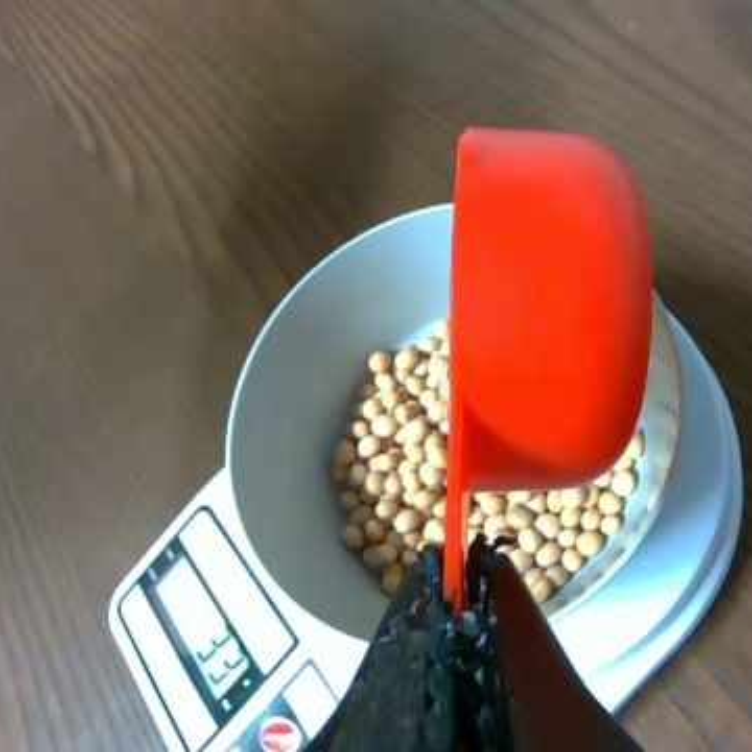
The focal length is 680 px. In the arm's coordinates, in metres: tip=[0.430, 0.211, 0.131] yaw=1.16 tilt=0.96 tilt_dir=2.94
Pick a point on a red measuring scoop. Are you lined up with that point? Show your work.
Red measuring scoop: at (552, 314)
Where the gripper would land, going straight down: (568, 687)
Gap right in the image ≈ 0.021 m (measured parallel to the ground, though from here the point appears left of the landing spot)
Gap up in the image ≈ 0.037 m
Image right, in the arm's axes = (cos(yaw), sin(yaw)) = (cos(1.16), sin(1.16)) = (0.399, 0.917)
Image up, in the arm's axes = (-sin(yaw), cos(yaw)) = (-0.917, 0.399)
Move = gap right · image right + gap up · image up = 0.021 · (0.399, 0.917) + 0.037 · (-0.917, 0.399) = (-0.026, 0.034) m
Target = tip + move = (0.430, 0.211) + (-0.026, 0.034) = (0.404, 0.245) m
Length of the move = √((-0.026)² + 0.034²) = 0.043 m
Lined up (within 0.02 m)? 0.043 ≥ 0.02, so no
